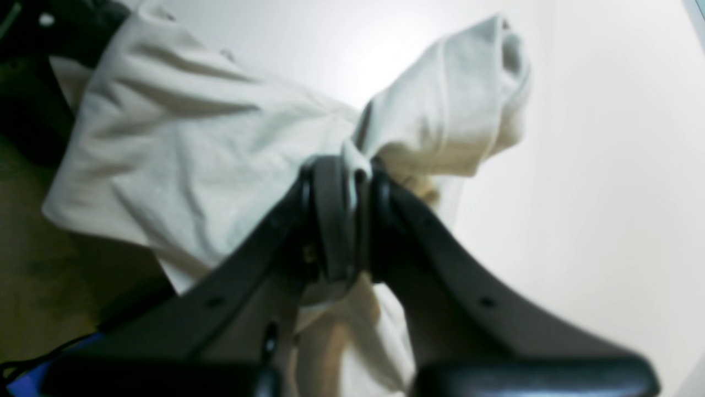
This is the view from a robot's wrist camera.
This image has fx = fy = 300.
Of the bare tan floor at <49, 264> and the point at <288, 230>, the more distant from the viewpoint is the bare tan floor at <49, 264>.
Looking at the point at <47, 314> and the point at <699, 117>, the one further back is the point at <47, 314>.
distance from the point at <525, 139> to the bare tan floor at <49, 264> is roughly 115.7 cm
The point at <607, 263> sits 29.8 cm from the camera.
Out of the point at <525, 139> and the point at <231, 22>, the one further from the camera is the point at <525, 139>.
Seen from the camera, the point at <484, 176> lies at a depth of 26.8 cm.
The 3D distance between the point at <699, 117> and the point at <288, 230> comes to 47.1 cm.
